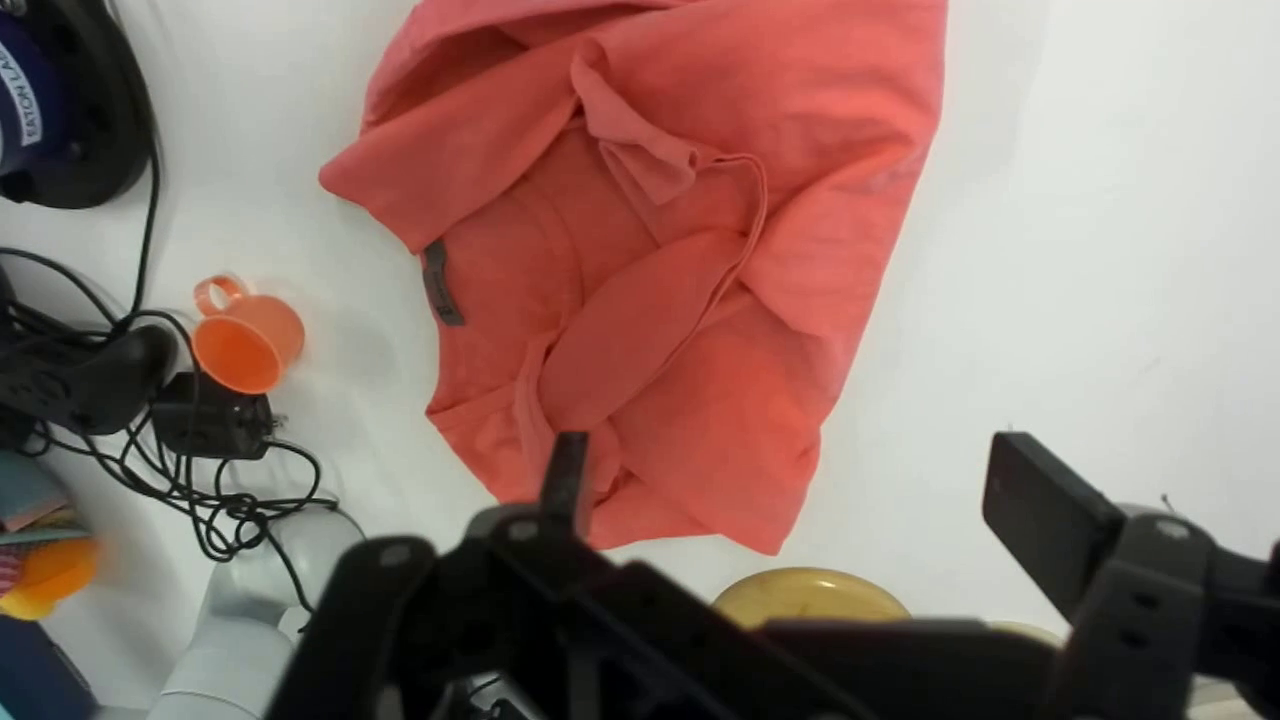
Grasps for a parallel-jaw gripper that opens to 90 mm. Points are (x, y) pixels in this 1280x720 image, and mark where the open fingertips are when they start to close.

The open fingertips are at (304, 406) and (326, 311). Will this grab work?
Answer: No

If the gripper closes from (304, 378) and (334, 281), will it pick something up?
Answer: No

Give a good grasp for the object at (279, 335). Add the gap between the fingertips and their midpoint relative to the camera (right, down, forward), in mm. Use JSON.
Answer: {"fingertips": [[205, 264], [311, 364]], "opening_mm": 89, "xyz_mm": [-253, -30, 484]}

